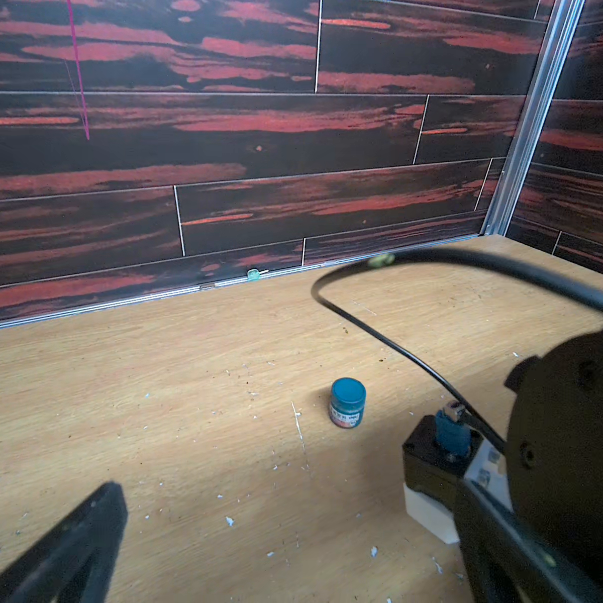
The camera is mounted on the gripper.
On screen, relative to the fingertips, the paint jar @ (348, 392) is higher.
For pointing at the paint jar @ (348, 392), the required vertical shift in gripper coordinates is down.
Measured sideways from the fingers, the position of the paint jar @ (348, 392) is 6.2 cm right.
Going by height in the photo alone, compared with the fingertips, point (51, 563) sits lower.
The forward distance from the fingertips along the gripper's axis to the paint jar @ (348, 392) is 18.5 cm.
